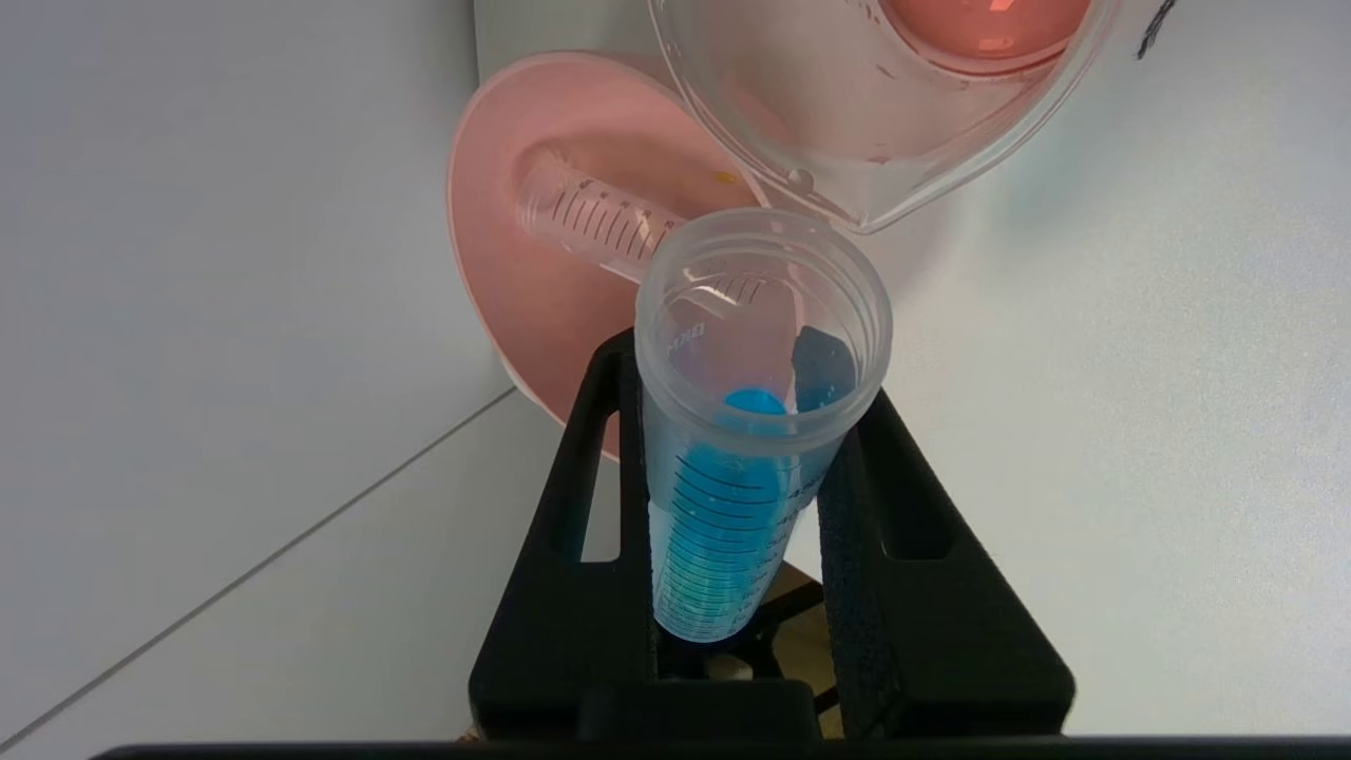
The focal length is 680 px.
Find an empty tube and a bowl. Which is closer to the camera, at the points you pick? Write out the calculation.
Empty tube: at (592, 215), depth ≈ 24.9 cm
Bowl: at (507, 265), depth ≈ 27.8 cm
Comparison: 24.9 < 27.8
Closer to the camera: empty tube
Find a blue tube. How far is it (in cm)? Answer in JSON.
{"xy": [740, 474], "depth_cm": 9.6}
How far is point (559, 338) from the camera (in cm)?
29.1
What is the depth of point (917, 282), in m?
0.249
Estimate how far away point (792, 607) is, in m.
1.030
